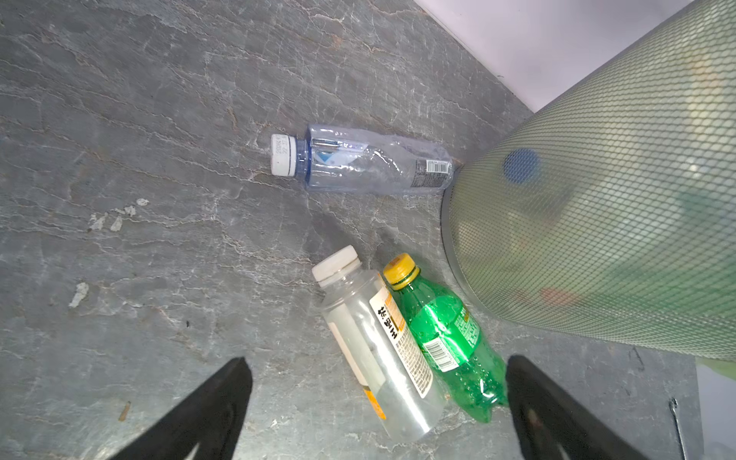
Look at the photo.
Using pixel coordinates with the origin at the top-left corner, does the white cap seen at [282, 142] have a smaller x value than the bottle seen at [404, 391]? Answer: Yes.
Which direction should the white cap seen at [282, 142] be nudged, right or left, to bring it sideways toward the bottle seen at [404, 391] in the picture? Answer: Right.
